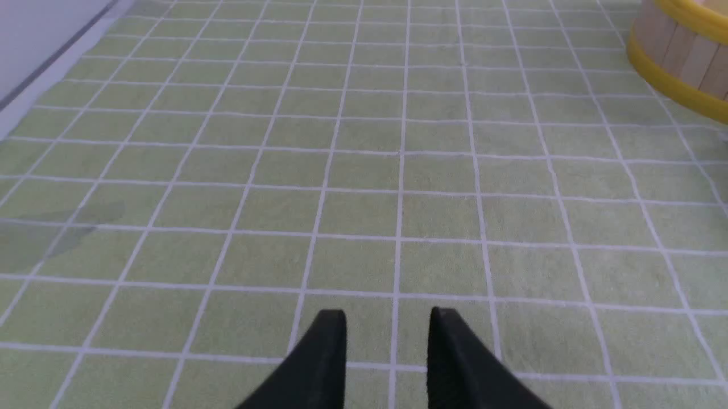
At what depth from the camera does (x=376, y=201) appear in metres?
0.323

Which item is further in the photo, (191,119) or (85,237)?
(191,119)

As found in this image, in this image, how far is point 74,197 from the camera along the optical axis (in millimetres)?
328

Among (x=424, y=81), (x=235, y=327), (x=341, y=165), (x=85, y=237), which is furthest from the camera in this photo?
(x=424, y=81)

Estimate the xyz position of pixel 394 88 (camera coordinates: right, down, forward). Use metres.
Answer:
(0.022, -0.101, 0.422)

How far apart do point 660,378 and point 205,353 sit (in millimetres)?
212

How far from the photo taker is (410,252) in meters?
0.292

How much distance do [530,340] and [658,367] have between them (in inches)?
2.26

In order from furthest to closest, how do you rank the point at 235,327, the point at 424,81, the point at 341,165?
the point at 424,81 → the point at 341,165 → the point at 235,327

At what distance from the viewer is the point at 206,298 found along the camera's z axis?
0.270 meters

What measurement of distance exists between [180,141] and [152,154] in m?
0.021

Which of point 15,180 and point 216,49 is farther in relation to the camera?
point 216,49

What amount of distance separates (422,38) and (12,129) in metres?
0.349

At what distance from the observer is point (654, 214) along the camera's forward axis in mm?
312

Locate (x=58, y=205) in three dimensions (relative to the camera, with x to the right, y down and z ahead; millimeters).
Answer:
(-193, -3, 322)

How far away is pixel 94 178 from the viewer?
341mm

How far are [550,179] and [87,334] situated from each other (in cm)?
28.2

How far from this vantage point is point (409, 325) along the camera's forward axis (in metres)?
0.257

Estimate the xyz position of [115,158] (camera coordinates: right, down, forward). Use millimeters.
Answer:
(-174, -37, 357)

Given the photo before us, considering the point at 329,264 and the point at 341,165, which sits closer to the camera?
the point at 329,264

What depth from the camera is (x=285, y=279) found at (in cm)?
27.9

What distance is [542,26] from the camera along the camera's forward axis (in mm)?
503

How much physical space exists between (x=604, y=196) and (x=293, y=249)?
0.643ft
